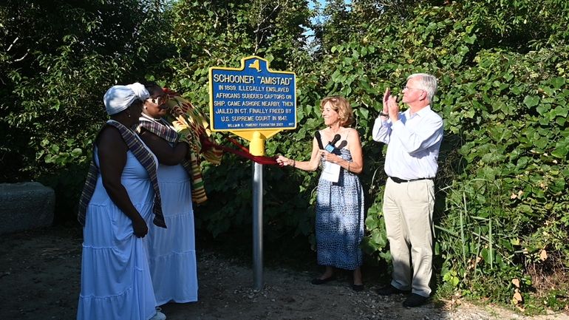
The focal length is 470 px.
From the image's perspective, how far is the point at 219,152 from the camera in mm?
4070

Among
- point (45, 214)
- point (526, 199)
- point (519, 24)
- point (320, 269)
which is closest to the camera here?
point (526, 199)

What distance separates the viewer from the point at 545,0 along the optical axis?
8.06 metres

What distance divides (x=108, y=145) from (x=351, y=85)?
271 centimetres

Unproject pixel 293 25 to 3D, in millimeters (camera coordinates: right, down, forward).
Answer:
(183, -2665, 9383)

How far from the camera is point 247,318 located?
3668mm

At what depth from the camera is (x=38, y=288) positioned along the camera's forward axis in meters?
4.34

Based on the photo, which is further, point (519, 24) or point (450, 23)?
point (519, 24)

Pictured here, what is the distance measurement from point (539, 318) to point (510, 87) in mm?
1941

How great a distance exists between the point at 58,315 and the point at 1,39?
4951 millimetres

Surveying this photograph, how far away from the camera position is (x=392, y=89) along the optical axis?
484 cm

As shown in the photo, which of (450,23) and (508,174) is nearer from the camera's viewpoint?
(508,174)

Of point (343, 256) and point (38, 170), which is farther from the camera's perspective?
point (38, 170)

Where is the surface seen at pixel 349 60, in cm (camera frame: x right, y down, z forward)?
(70, -106, 506)

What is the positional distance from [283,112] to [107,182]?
1756 mm

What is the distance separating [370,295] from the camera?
406 cm

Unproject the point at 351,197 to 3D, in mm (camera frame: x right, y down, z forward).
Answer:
(590, 332, 4176)

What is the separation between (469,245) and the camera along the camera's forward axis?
3848 mm

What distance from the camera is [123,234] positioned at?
117 inches

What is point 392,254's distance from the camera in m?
4.00

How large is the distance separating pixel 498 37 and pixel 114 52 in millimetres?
6334

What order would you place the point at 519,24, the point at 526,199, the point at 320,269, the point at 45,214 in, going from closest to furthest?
1. the point at 526,199
2. the point at 320,269
3. the point at 45,214
4. the point at 519,24

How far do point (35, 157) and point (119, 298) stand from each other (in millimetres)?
5064
